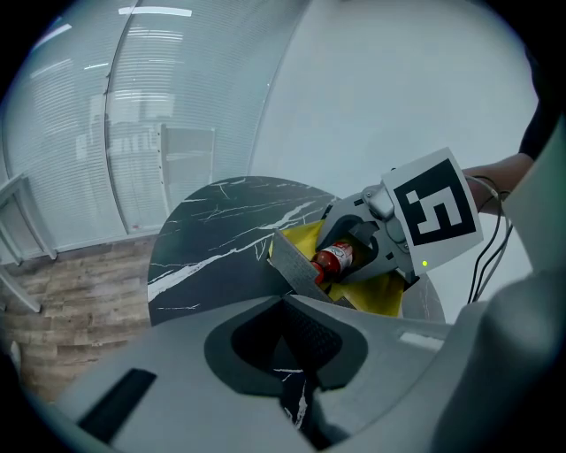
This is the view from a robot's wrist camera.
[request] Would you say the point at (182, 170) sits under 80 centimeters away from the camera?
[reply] yes
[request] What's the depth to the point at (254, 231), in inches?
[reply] approx. 9.5 inches
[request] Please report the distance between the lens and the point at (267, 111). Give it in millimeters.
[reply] approx. 840 millimeters
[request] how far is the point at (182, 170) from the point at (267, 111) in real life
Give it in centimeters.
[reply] approx. 80.5 centimeters
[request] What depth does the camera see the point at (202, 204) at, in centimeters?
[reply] approx. 25.5 centimeters
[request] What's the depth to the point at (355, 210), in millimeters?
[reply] approx. 153 millimeters
